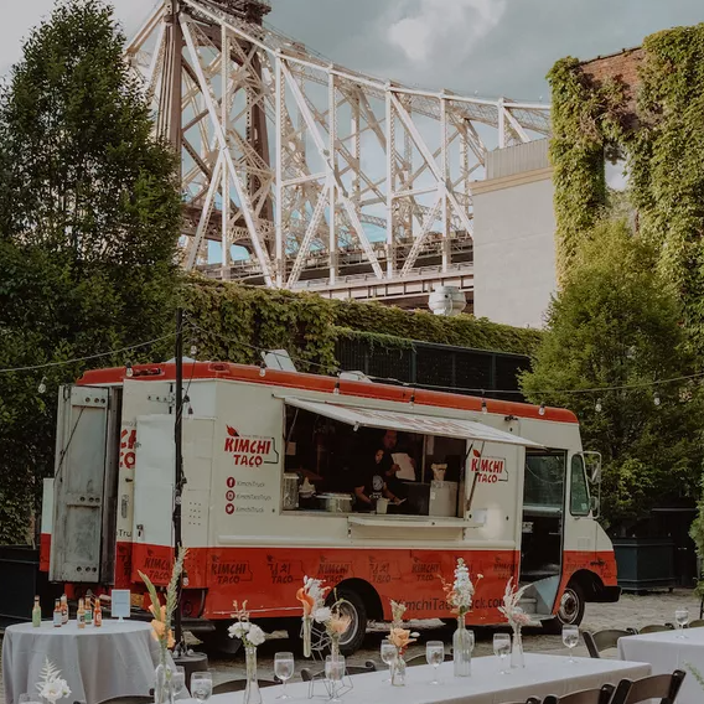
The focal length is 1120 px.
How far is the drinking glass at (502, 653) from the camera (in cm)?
589.5
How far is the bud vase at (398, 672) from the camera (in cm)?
535.2
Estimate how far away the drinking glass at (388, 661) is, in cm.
534.8
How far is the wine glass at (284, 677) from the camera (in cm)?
489.5
